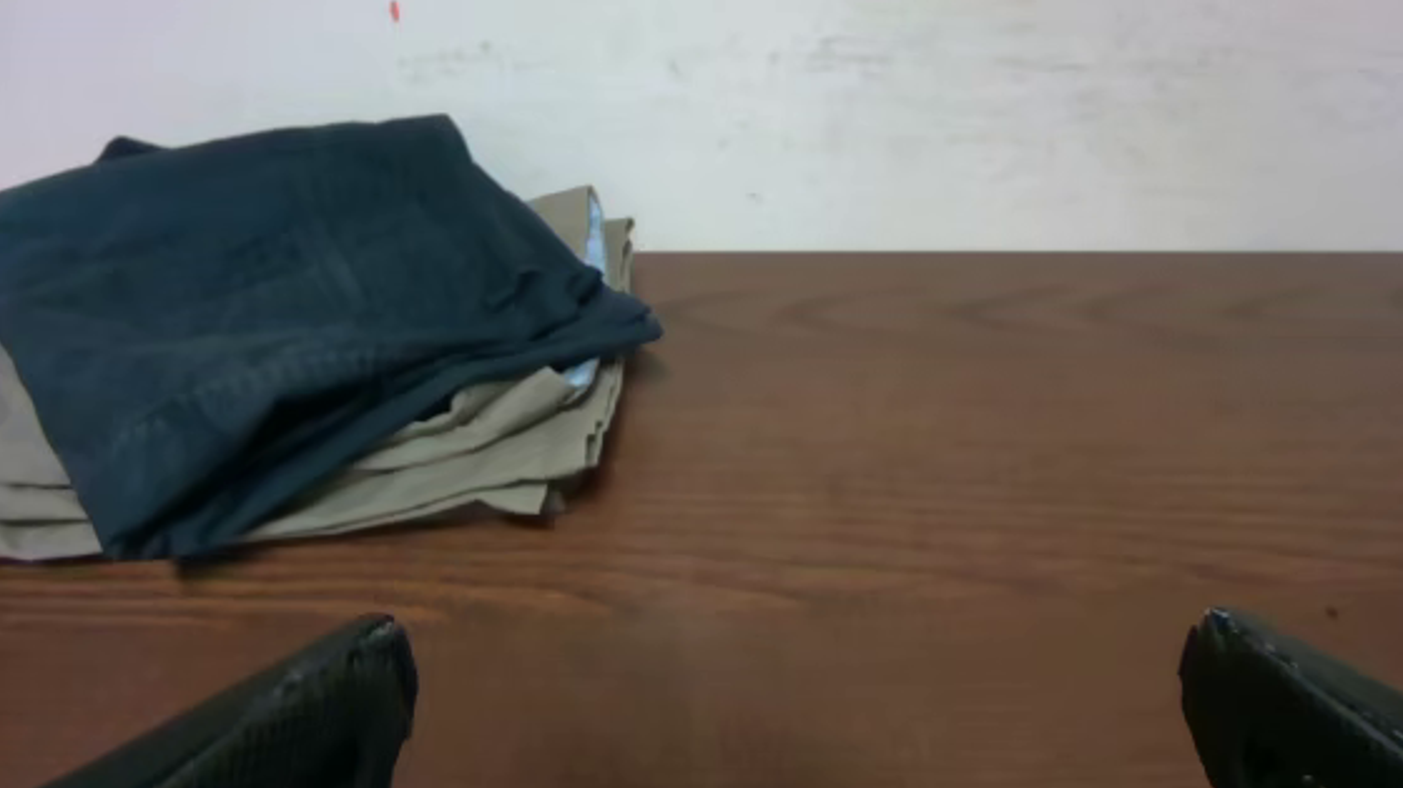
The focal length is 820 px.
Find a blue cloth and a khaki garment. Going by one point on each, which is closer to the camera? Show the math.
Blue cloth: pixel (269, 284), depth ≈ 40.2 cm
Khaki garment: pixel (520, 430), depth ≈ 35.9 cm
Compare the depths: 35.9 < 40.2
Answer: khaki garment
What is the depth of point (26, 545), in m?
0.312
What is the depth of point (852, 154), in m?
0.588
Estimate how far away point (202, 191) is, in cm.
42.4
